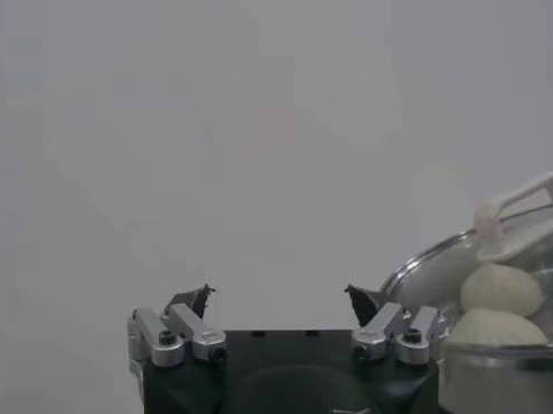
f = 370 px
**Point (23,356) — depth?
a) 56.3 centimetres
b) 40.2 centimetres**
a

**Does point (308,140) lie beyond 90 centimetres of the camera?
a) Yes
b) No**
b

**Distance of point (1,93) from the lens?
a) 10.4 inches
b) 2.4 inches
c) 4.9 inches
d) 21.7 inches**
d

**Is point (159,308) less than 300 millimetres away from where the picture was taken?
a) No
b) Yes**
a

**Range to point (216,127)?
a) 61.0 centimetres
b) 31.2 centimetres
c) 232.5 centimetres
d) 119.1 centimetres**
a

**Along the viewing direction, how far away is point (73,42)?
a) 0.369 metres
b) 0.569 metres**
b

